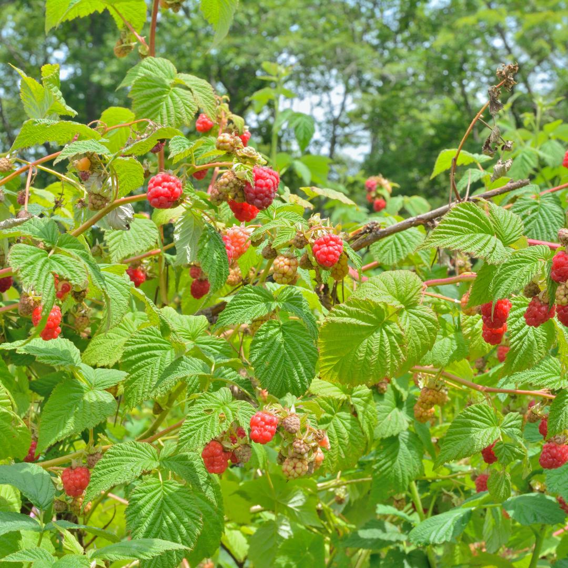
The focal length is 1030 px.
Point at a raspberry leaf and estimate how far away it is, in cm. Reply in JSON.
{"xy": [476, 233], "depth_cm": 54.8}
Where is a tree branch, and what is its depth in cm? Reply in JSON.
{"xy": [422, 219], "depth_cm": 65.3}
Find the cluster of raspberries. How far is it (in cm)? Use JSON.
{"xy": [263, 433], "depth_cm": 50.8}
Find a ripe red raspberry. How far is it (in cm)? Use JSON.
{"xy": [262, 187], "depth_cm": 52.9}
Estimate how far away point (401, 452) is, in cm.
69.4
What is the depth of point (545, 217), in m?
0.70
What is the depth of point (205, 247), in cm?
56.9
